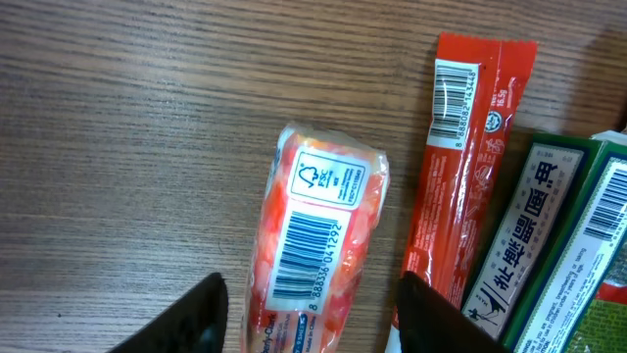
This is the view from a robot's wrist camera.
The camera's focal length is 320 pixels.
Question: Compare the spot at pixel x=288, y=194 with the spot at pixel x=236, y=278: which one is closer to the camera? Tell me briefly.
Answer: Looks like the spot at pixel x=288, y=194.

Question: Compare the spot at pixel x=146, y=316 with the spot at pixel x=310, y=298: which one is closer to the camera? Tell me briefly.
Answer: Looks like the spot at pixel x=310, y=298.

Question: Compare the spot at pixel x=591, y=95 with the orange packet at x=318, y=196: which one is closer to the camera? Tell me briefly.
Answer: Looks like the orange packet at x=318, y=196.

